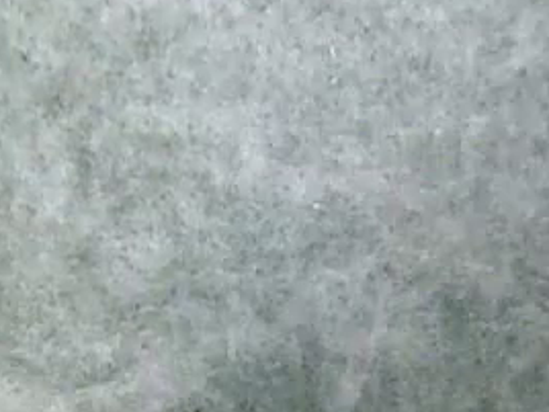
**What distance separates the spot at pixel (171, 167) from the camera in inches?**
Around 6 inches.

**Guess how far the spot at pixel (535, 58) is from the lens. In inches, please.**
Around 6 inches.

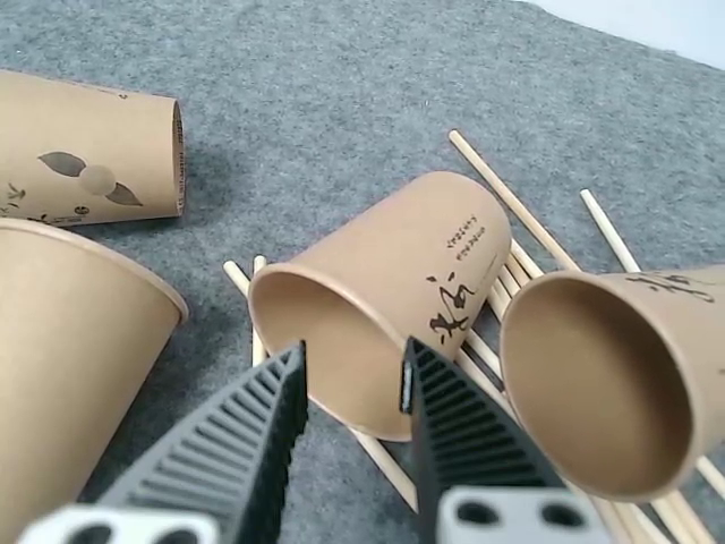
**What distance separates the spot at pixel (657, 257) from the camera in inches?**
Around 10 inches.

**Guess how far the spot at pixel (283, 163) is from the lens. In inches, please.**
Around 10 inches.

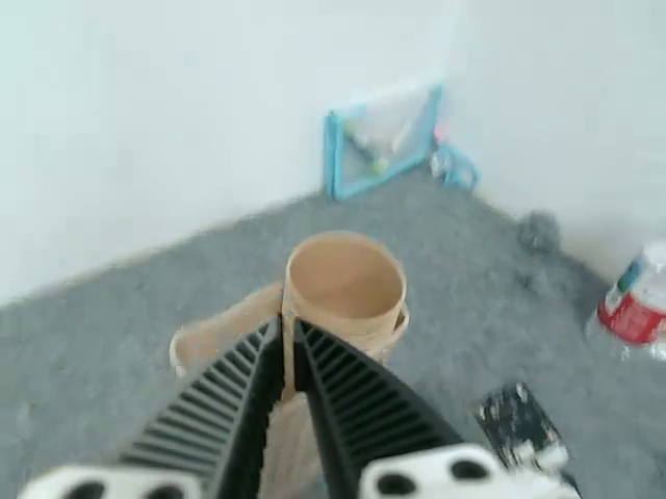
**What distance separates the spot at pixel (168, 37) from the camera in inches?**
Around 17 inches.

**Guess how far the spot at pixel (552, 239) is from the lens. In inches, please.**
Around 25 inches.

